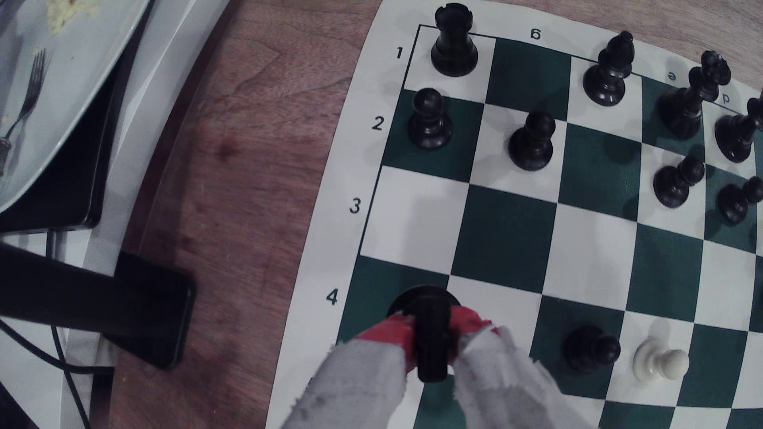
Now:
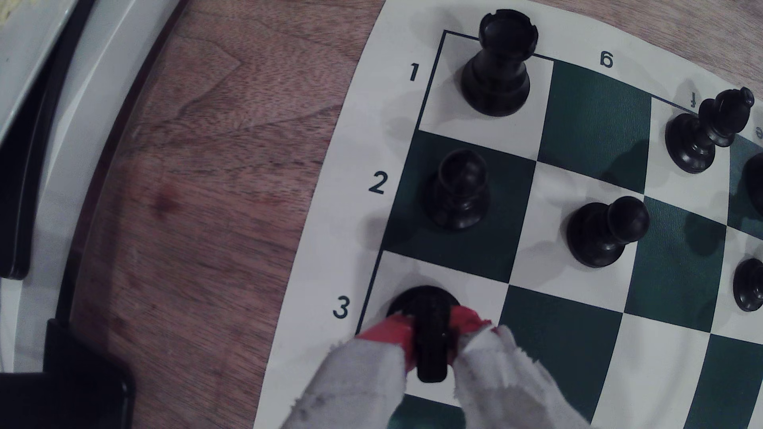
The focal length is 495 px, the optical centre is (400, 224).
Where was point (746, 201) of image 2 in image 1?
[660, 125]
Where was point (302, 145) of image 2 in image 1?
[326, 104]
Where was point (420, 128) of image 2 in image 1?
[404, 87]
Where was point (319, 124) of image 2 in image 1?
[337, 90]
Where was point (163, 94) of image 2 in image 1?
[221, 78]
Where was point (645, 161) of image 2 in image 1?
[567, 99]
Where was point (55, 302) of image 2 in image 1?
[116, 253]
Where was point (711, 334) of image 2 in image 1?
[638, 223]
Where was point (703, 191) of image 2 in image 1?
[618, 118]
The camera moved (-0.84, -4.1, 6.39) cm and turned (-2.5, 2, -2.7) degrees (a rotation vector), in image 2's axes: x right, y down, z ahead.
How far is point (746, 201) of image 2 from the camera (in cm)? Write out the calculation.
Same point in image 1: (660, 125)
Lens distortion: too large to triangulate
Depth by eye ~ 13.3 cm
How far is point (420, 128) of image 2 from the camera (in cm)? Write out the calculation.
Same point in image 1: (404, 87)
Lens distortion: small
With the camera's turn undone = (404, 87) rotated by (2.5, -2, 2.7) degrees = (394, 63)
Disparity in y = 63 - 128 = -65 px
Pixels from centre = 63 - 224 = -161 px
Depth = (focal length * move down - pixels from centre * move ahead) / disparity = (495 * (-4.1) - (-161) * 6.39) / (-65) = (-2029.5 - (-1028.79)) / (-65) = -1000.71 / (-65) = 15.4 cm
